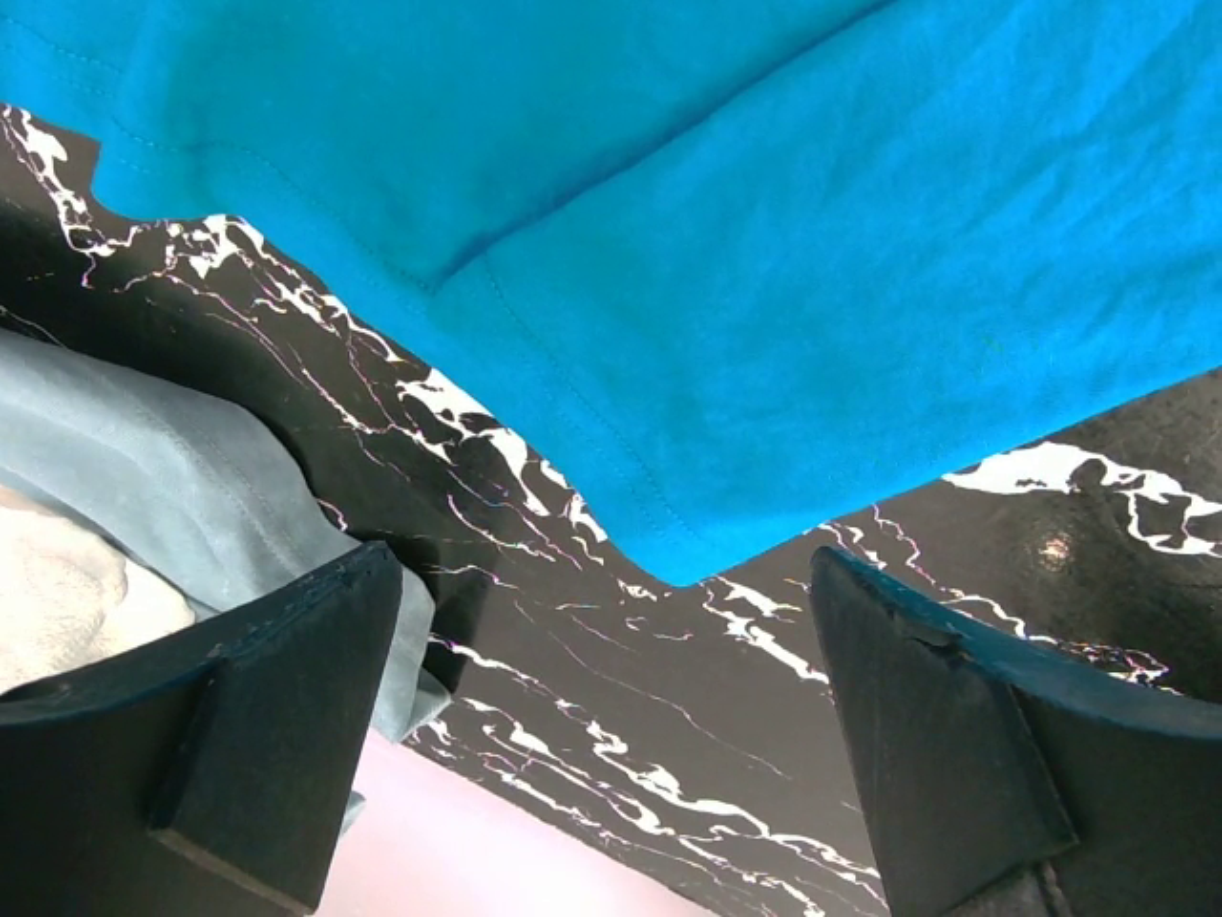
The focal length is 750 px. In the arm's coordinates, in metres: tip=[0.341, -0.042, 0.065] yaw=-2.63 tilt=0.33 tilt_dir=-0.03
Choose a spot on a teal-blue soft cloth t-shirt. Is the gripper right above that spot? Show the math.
Teal-blue soft cloth t-shirt: pixel (774, 258)
Spot straight below the gripper: (658, 431)
Gap right in the picture ≈ 0.021 m
Gap up in the picture ≈ 0.046 m
Picture right, in the arm's axes = (cos(yaw), sin(yaw)) = (cos(-2.63), sin(-2.63)) = (-0.872, -0.490)
Picture up, in the arm's axes = (-sin(yaw), cos(yaw)) = (0.490, -0.872)
Move = gap right × picture right + gap up × picture up = 0.021 × (-0.872, -0.490) + 0.046 × (0.490, -0.872) = (0.004, -0.050) m
New position = tip + move = (0.341, -0.042) + (0.004, -0.050) = (0.345, -0.092) m
Distance to move = √(0.004² + (-0.050)²) = 0.050 m
Lined up (within 0.02 m)? 0.050 ≥ 0.02, so no
